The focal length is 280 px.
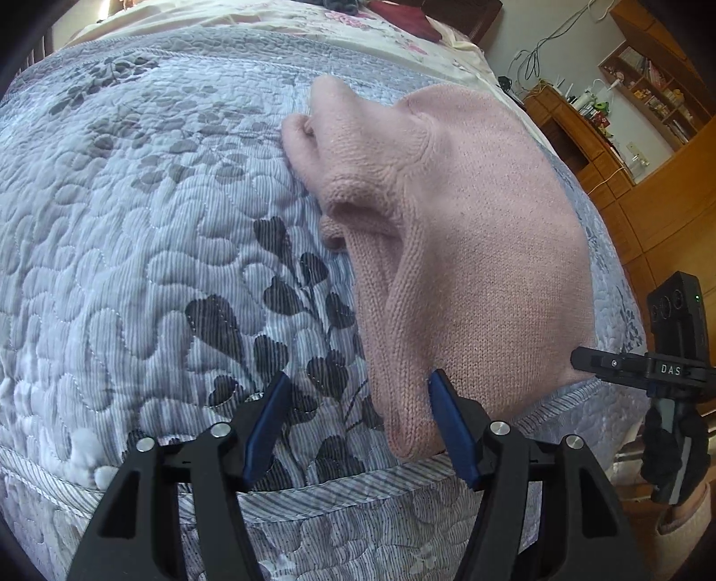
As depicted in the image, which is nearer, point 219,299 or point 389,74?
point 219,299

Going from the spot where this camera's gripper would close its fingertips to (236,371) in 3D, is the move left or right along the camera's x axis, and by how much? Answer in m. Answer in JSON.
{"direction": "left", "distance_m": 0.054}

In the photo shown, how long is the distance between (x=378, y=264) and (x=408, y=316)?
2.6 cm

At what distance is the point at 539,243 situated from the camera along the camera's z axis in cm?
14.9

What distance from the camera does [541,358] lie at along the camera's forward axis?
13.9 cm

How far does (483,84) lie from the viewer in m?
0.643

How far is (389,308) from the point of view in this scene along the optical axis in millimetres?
109

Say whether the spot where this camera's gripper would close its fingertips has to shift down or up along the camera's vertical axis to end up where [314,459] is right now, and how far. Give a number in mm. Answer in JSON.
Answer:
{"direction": "down", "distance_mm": 38}

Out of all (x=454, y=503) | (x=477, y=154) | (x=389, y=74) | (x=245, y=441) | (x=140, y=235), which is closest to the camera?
(x=245, y=441)

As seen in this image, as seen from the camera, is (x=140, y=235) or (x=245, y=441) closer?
(x=245, y=441)

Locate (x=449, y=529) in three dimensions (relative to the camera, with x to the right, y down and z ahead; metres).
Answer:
(0.058, 0.142, 0.122)

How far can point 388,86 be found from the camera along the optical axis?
355 millimetres

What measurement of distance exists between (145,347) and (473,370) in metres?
0.147

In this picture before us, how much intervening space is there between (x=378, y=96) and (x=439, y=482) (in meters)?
0.456

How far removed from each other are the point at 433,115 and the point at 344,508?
0.969 ft

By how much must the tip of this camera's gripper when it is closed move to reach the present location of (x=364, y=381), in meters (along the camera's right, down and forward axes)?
(0.003, 0.005, 0.010)

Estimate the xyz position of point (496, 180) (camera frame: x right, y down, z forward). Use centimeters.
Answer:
(9.9, -8.8, 16.3)

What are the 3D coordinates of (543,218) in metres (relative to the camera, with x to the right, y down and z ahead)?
(0.131, -0.060, 0.154)

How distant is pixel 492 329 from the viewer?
130mm

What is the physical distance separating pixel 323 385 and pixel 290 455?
0.038 metres

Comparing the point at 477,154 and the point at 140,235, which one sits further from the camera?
the point at 477,154

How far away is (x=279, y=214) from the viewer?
15.3 cm

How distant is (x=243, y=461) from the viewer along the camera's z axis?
0.063 metres

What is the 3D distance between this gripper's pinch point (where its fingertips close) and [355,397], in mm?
13

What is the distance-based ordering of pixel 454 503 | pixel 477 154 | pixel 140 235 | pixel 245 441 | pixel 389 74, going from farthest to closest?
pixel 389 74 > pixel 477 154 > pixel 454 503 > pixel 140 235 > pixel 245 441

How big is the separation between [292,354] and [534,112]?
2468 millimetres

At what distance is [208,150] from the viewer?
152 mm
